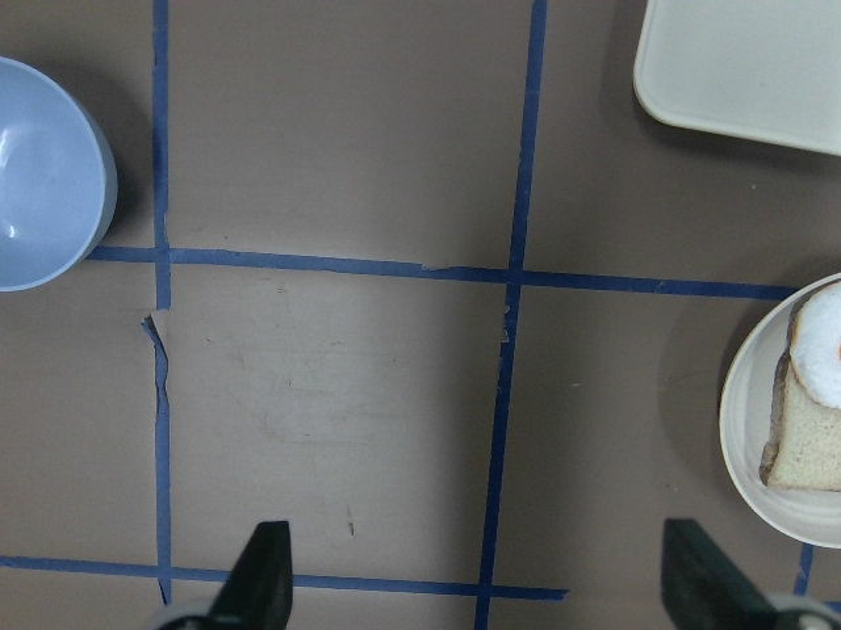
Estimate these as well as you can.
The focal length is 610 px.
The plate at (807, 515) would end up on which side, left or right, if the picture were turned through 360°?
[a] right [b] left
[a] right

Would the part of the plate at (807, 515) be in the half of this photo touching the neighbouring image if the neighbour went on the left?
[a] yes [b] no
[b] no

